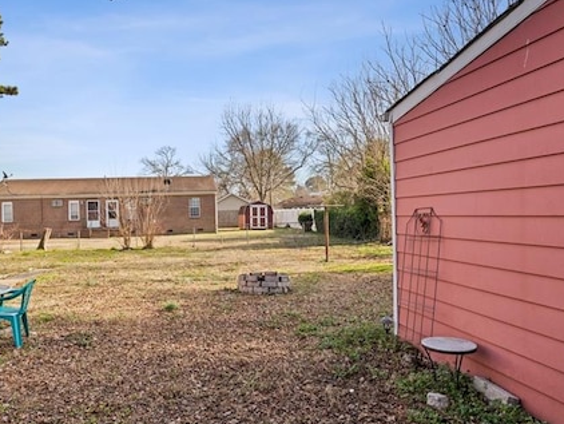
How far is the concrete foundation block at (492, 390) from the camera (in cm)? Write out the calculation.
Opposite edges: (470, 377), (519, 405)
Real size ≈ 43.4 cm
Size in the image = √((519 − 470)² + (405 − 377)²) = 56 px
Focal length ≈ 530 px
Depth = focal length × real size / size in the image = 530 × 43.4 / 56 = 410.8 cm
